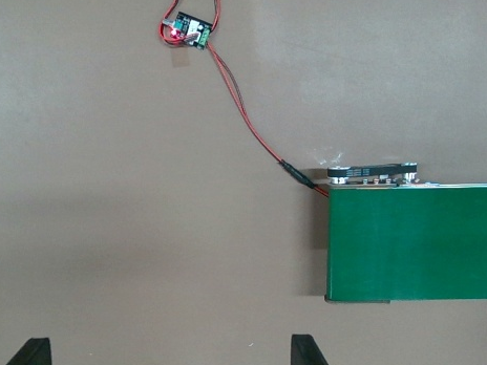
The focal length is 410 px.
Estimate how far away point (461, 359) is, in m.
0.61
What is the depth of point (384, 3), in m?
0.53
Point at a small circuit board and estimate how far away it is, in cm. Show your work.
Position in the image: (188, 27)
Edges: (172, 23), (207, 37)
Size in pixels = sqrt((207 - 172)^2 + (37 - 23)^2) = 38 px
Actual size ≈ 5.0 cm
Depth = focal length * actual size / size in pixels = 410 * 5.0 / 38 = 53.9 cm
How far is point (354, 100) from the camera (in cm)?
55.3
